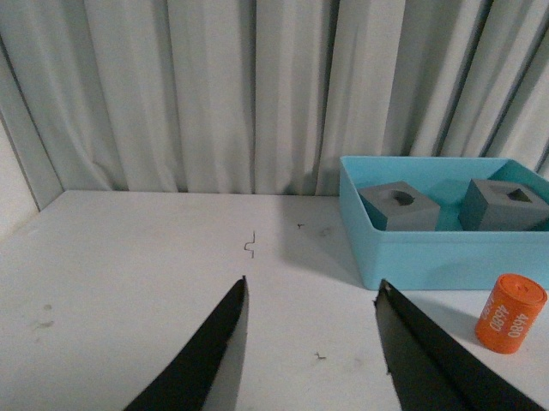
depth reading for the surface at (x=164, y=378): 2.5 in
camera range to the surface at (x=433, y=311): 17.3 in
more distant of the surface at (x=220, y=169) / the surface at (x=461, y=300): the surface at (x=220, y=169)
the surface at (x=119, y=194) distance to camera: 27.0 in
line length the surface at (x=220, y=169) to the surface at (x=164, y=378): 24.0 in
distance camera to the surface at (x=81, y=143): 24.7 in
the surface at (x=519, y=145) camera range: 24.7 in
